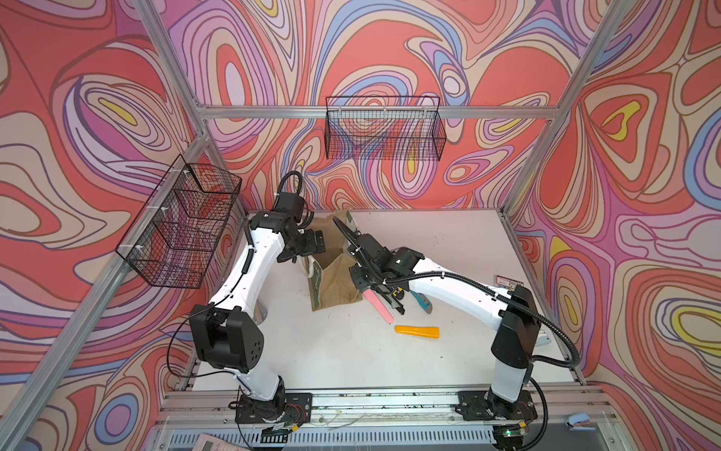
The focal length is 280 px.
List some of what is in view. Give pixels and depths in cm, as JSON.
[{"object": "pink utility knife", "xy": [371, 295], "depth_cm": 95.9}, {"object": "orange utility knife", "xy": [421, 332], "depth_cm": 87.4}]
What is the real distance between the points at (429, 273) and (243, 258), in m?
0.352
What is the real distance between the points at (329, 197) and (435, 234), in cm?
48.1
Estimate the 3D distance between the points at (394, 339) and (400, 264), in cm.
41.0
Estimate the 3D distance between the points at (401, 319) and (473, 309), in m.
0.447
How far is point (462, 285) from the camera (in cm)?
51.2
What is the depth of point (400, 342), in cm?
87.1
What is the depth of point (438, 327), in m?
0.897
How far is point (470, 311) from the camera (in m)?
0.504
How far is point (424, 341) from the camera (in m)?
0.870
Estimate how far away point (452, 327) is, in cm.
90.5
